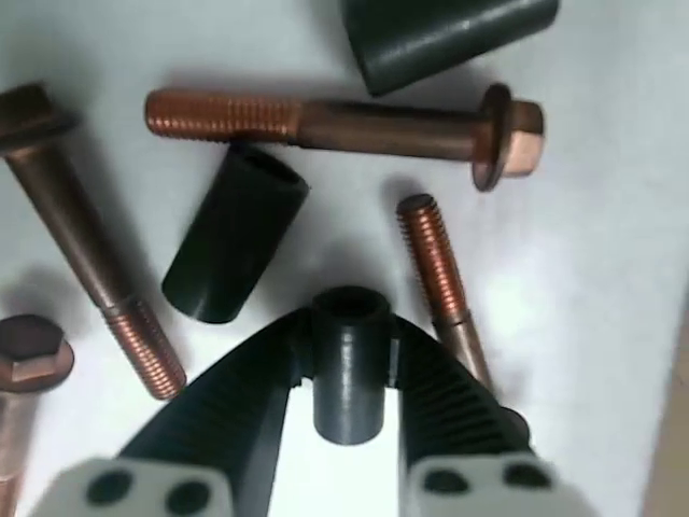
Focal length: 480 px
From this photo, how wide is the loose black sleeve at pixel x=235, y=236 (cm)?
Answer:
1.8
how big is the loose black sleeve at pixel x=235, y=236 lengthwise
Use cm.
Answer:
4.0
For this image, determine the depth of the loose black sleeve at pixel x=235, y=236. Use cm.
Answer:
10.1
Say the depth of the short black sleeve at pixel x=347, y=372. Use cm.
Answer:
10.8
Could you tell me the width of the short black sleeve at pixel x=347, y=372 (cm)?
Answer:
1.7
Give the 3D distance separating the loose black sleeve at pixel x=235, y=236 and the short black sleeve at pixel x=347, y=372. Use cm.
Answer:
3.8
